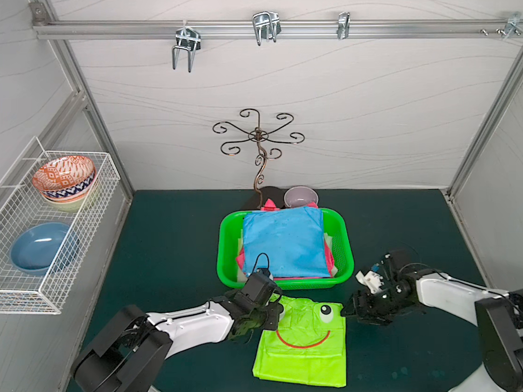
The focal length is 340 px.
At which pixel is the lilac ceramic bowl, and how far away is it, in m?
(294, 196), 1.153 m
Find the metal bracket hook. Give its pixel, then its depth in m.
(512, 26), 0.778 m
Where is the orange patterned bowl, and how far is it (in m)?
(64, 178), 0.750 m
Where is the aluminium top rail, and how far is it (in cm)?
(41, 28), 77.7 cm
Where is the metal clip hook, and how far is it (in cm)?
(266, 25), 77.4 cm
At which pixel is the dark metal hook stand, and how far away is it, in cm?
(259, 136), 93.3 cm
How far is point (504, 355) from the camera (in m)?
0.470
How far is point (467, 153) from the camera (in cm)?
113.4
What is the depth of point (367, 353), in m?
0.856
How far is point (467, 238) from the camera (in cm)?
115.7
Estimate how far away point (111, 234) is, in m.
1.157
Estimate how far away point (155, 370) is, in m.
0.464
